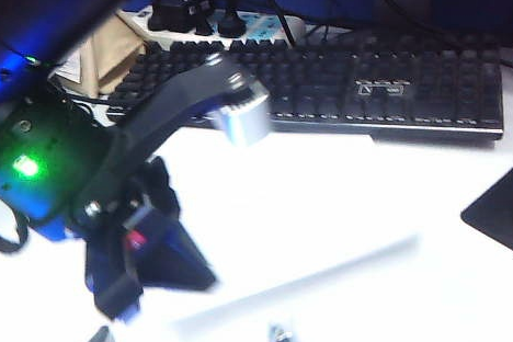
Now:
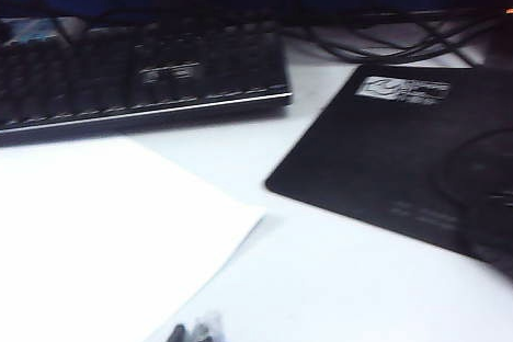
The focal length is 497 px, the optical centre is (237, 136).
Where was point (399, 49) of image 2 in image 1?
out of view
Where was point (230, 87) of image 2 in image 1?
[441, 113]
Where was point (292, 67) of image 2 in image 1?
[506, 95]
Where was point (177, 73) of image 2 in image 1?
[389, 91]
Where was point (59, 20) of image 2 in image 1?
[284, 18]
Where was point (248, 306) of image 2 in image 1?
[431, 323]
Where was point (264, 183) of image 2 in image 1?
[460, 214]
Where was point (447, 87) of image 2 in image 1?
out of view
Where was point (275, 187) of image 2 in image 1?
[470, 220]
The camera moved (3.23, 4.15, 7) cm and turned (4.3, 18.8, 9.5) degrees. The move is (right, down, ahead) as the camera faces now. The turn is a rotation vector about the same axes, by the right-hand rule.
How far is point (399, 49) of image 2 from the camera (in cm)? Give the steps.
Same point in image 1: out of view, so can't triangulate
Depth by eye ~ 53.2 cm
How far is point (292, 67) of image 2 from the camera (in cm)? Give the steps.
Same point in image 1: (506, 95)
Lens distortion: small
Corrected for the turn = (506, 95) rotated by (-4.3, -18.8, -9.5) degrees = (315, 109)
Shift in y = 109 - 67 = 42 px
Pixels from centre = 109 - 136 = -27 px
Depth = (focal length * move down - pixels from centre * move ahead) / shift = (497 * 4.15 - (-27) * 7) / 42 = (2062.55 - (-189)) / 42 = 2251.55 / 42 = 53.6 cm
